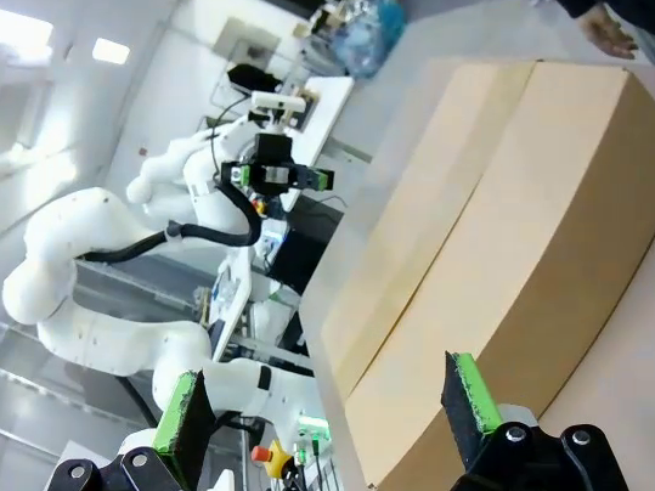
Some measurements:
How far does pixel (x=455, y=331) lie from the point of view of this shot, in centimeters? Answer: Maybe 29.7 cm.
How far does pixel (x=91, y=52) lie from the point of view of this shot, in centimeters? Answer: Maybe 326.9 cm.
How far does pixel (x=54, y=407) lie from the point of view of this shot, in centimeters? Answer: Maybe 290.0 cm.
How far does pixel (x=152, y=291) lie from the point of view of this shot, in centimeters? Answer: Maybe 499.2 cm.
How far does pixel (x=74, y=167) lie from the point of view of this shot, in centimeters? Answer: Maybe 394.2 cm.
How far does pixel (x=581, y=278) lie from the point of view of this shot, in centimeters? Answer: Maybe 26.3 cm.
